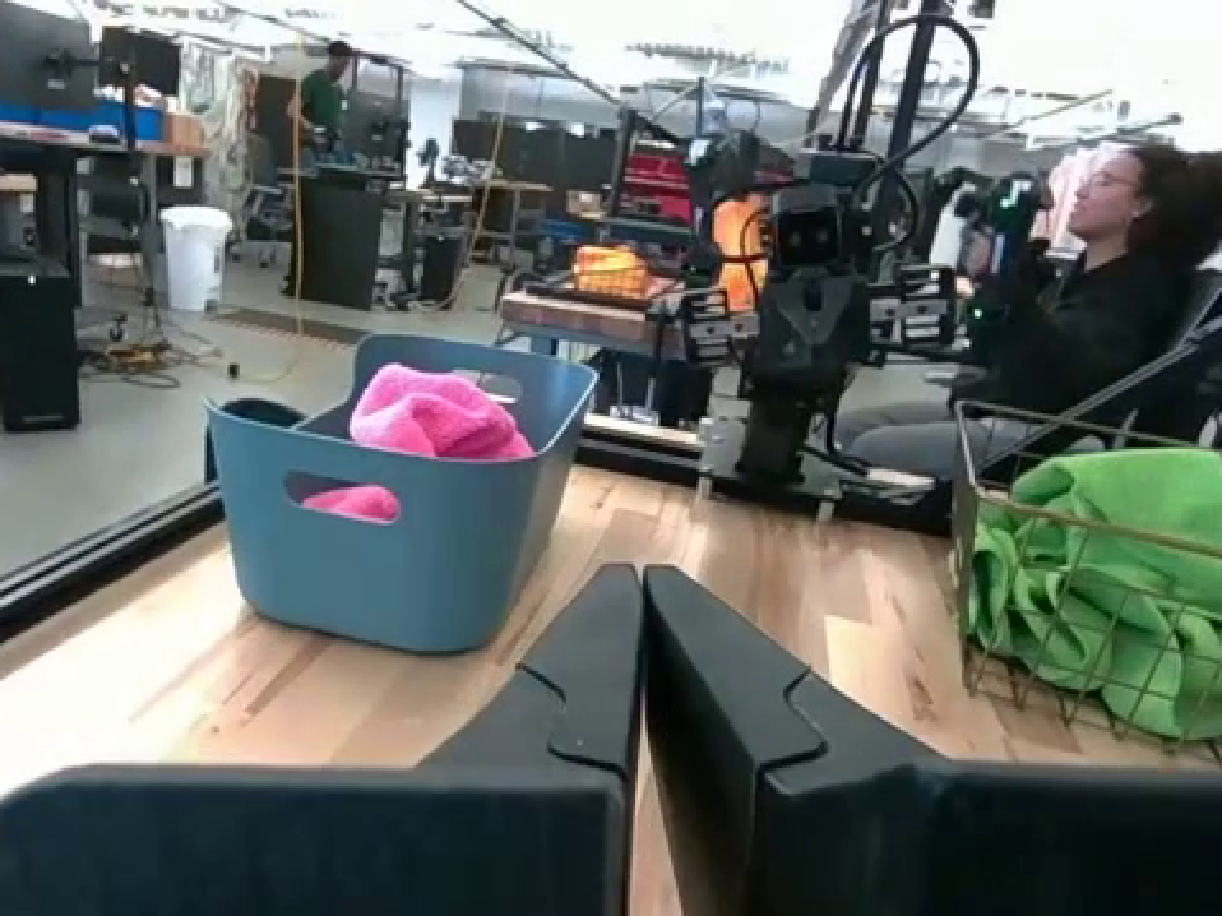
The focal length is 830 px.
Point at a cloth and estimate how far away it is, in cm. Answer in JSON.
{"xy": [1146, 623], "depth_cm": 46.8}
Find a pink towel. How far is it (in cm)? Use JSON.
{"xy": [427, 414], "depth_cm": 50.9}
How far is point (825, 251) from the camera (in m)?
0.58
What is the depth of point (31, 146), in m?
3.50
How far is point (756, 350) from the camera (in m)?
0.61
